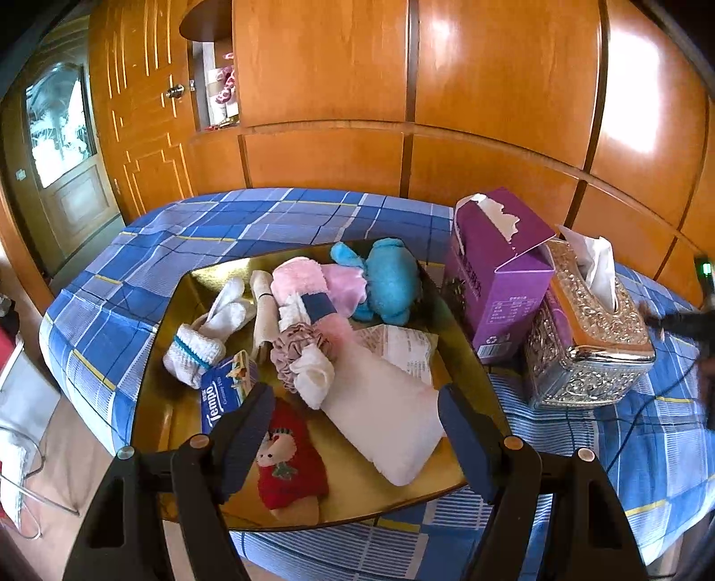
**Question:** From the wood panels at pixel [322, 161], how far is the plaid cloth at pixel [250, 219], in meters? Number only.
**Answer:** 0.204

**Question:** Looking from the camera, how much further away is the gold tray at pixel [170, 402] than the purple box at pixel [501, 277], in meters? Number only.
**Answer:** 0.041

**Question:** How much further from the lens than the spot at pixel [278, 385] is the plaid cloth at pixel [250, 219], in meters? Number only.
**Answer:** 0.244

**Question:** depth of the wood panels at pixel [322, 161]
Measure in meters. Number only.
**Answer:** 0.530

**Question:** Which of these is closer to the viewer: the spot at pixel [120, 280] or the spot at pixel [288, 111]?
**Answer:** spot at pixel [120, 280]

